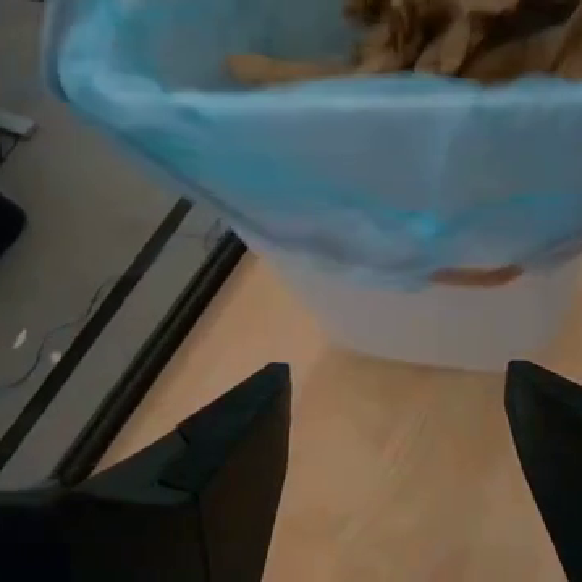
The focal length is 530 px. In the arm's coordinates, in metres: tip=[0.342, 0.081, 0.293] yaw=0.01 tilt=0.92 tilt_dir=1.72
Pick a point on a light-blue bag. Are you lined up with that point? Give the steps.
Light-blue bag: pixel (395, 177)
Going straight down, the gripper lands at: (454, 548)
Gap right in the picture ≈ -0.002 m
Gap up in the picture ≈ 0.086 m
Picture right, in the arm's axes = (cos(yaw), sin(yaw)) = (cos(0.01), sin(0.01)) = (1.000, 0.010)
Picture up, in the arm's axes = (-sin(yaw), cos(yaw)) = (-0.010, 1.000)
Move = gap right × picture right + gap up × picture up = -0.002 × (1.000, 0.010) + 0.086 × (-0.010, 1.000) = (-0.003, 0.086) m
New position = tip + move = (0.342, 0.081) + (-0.003, 0.086) = (0.339, 0.167) m
Length of the move = √((-0.003)² + 0.086²) = 0.086 m
Lined up (within 0.02 m)? 0.086 ≥ 0.02, so no
